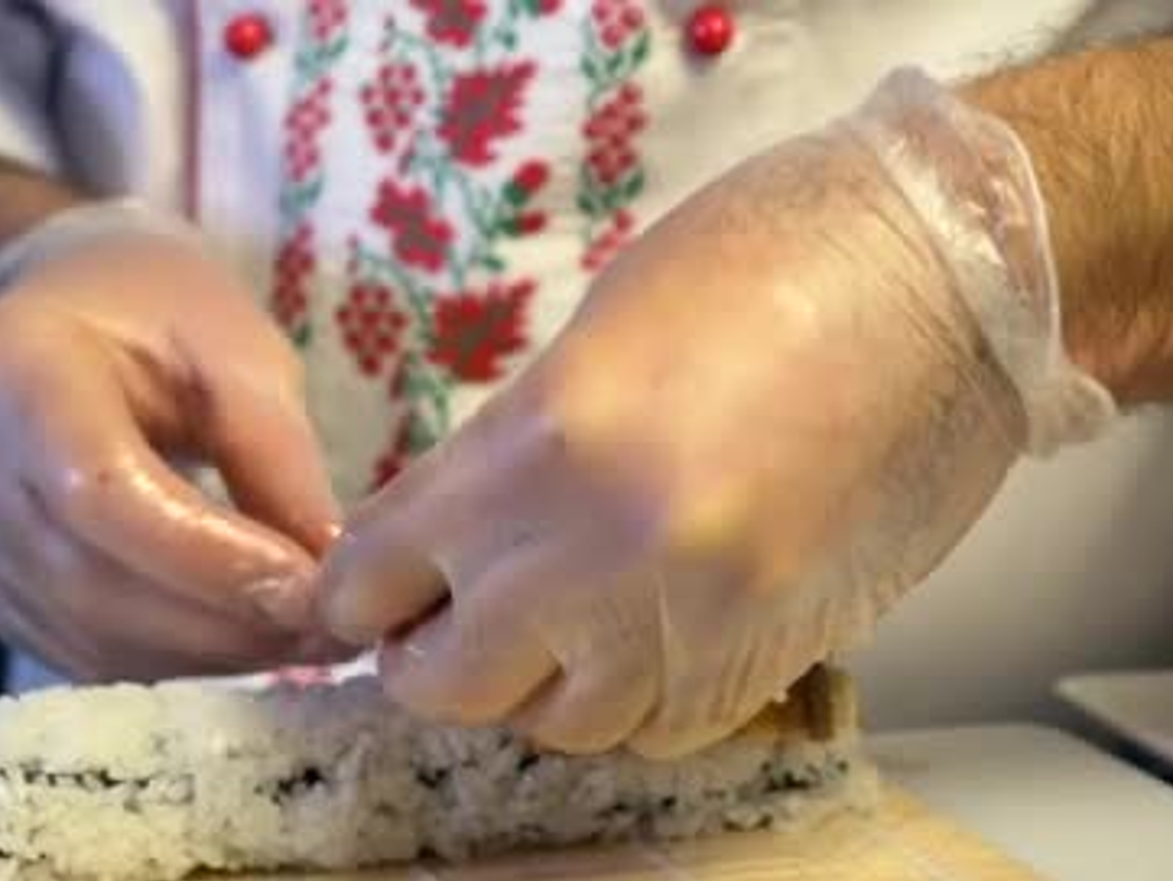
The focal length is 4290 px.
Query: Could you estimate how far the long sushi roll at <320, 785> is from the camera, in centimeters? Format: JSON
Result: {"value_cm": 84.1}
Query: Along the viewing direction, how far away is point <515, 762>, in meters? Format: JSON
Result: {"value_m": 0.849}
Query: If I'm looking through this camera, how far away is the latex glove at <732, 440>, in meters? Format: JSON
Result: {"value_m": 0.776}
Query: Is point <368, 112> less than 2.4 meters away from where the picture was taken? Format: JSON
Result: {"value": true}
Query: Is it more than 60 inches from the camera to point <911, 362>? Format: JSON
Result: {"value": false}
